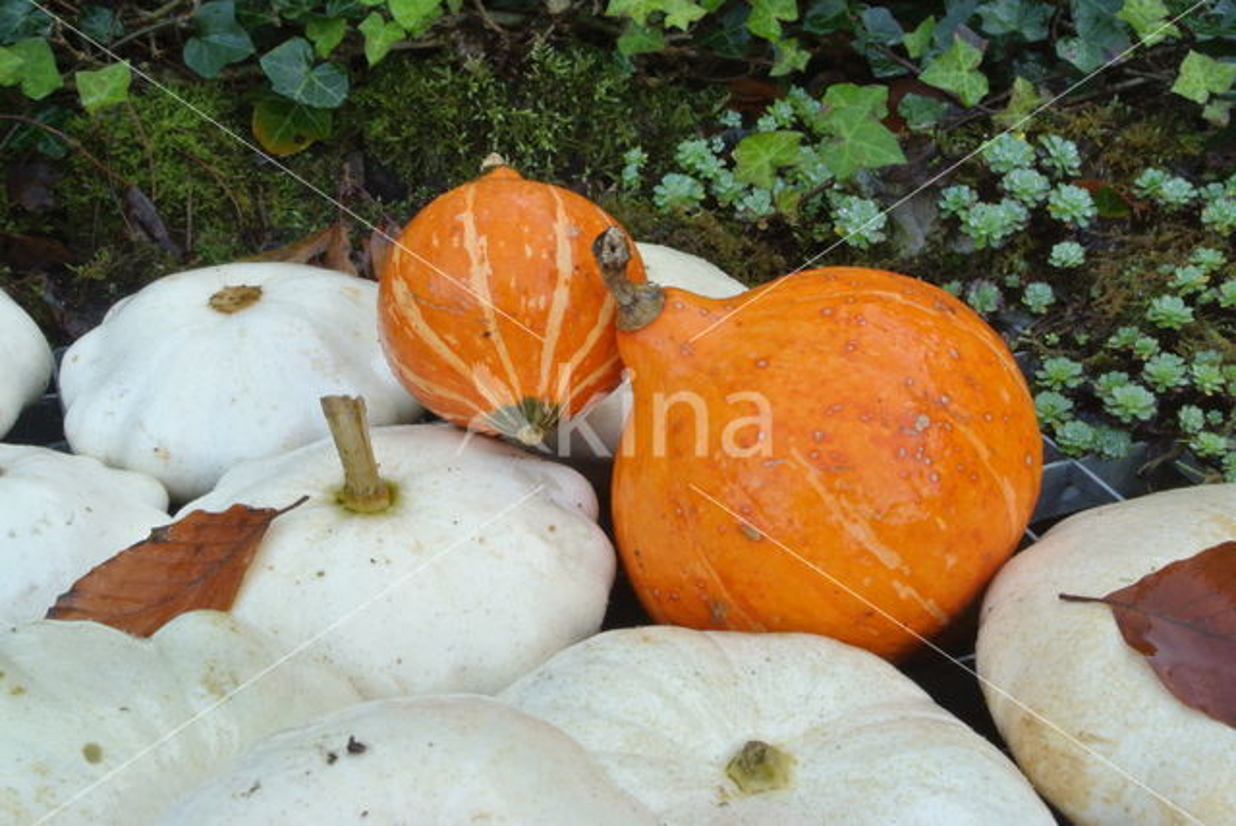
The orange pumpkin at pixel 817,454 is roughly 172 mm across.
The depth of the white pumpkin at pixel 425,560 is 802 mm.
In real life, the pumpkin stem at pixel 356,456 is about 51 mm long.
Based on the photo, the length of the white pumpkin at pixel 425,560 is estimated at 183 mm.
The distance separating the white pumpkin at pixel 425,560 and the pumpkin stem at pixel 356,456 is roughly 53 mm.
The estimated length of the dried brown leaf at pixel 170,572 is 119 mm.
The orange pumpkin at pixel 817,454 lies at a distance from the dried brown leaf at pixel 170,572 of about 277 mm.
